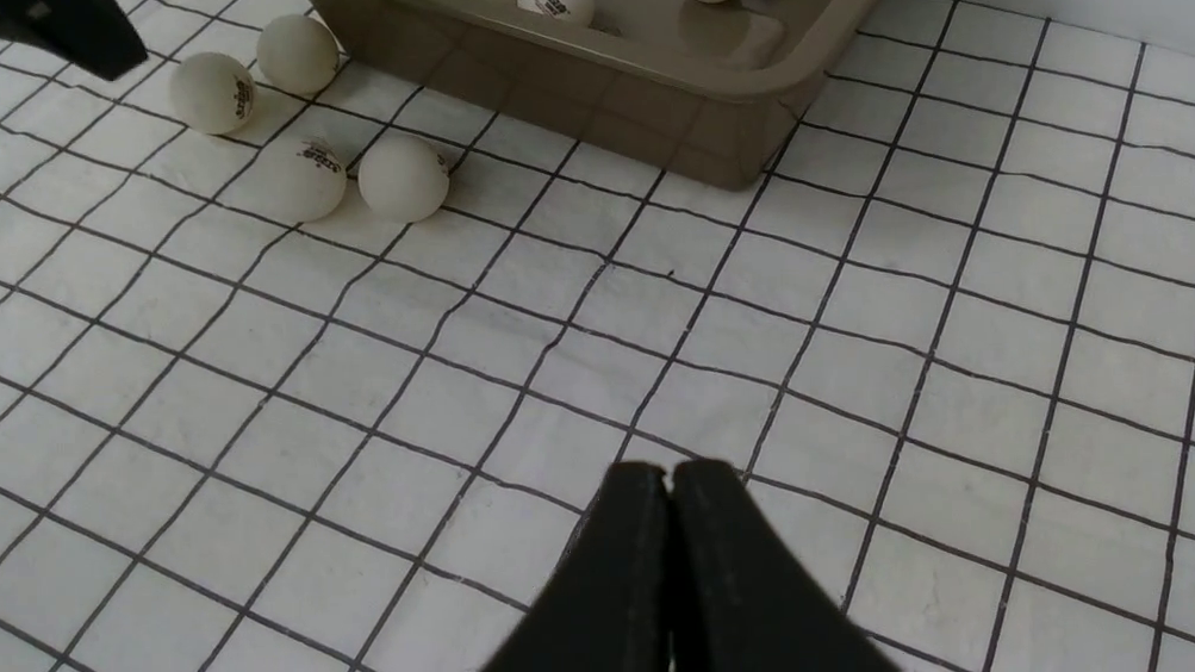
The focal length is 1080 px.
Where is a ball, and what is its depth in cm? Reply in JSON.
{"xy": [209, 80], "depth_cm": 54.1}
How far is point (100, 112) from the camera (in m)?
0.589
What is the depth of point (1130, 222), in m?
0.487
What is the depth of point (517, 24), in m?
0.466
